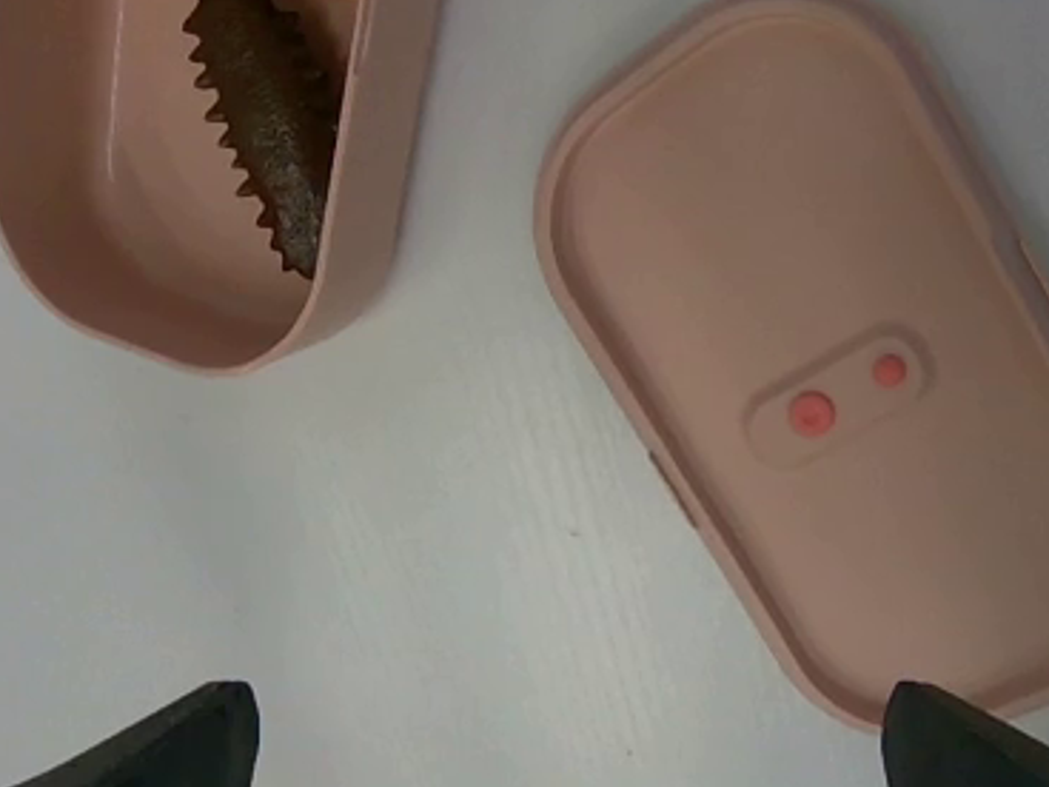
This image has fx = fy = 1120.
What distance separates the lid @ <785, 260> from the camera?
approx. 26.5cm
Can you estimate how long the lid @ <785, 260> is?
approx. 18.3cm
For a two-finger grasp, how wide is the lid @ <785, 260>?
approx. 9.9cm
